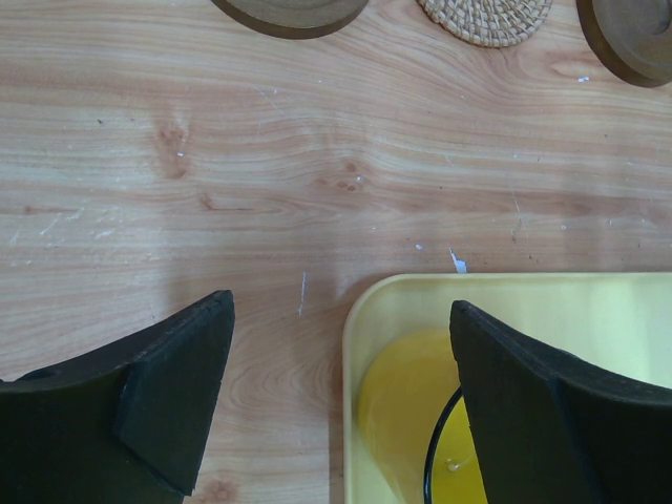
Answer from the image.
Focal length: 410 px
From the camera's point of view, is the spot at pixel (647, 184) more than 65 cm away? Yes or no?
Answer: no
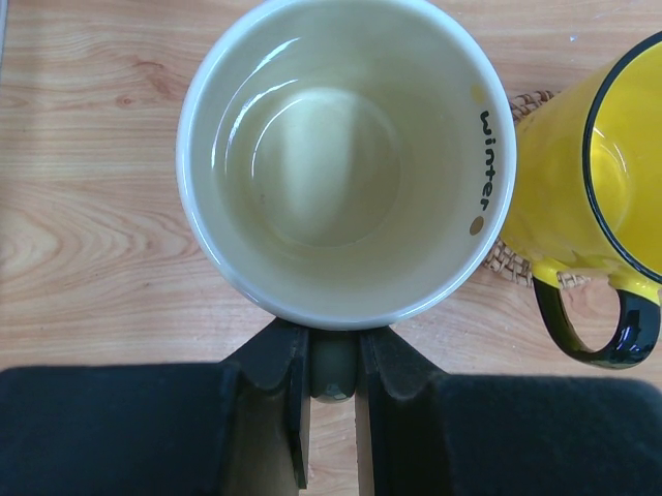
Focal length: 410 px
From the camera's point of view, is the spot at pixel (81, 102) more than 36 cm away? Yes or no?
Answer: no
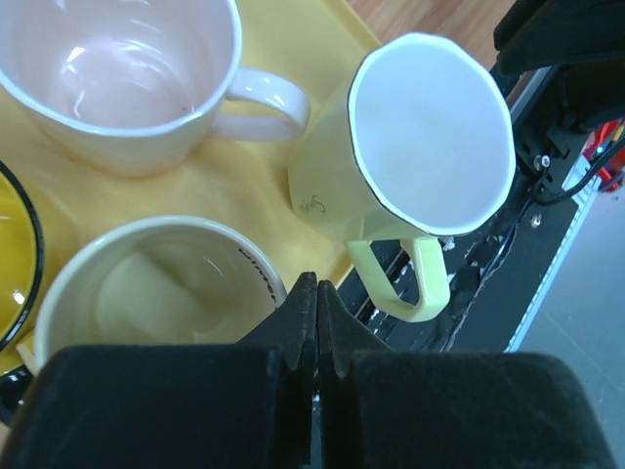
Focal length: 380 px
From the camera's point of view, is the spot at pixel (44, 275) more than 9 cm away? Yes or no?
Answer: yes
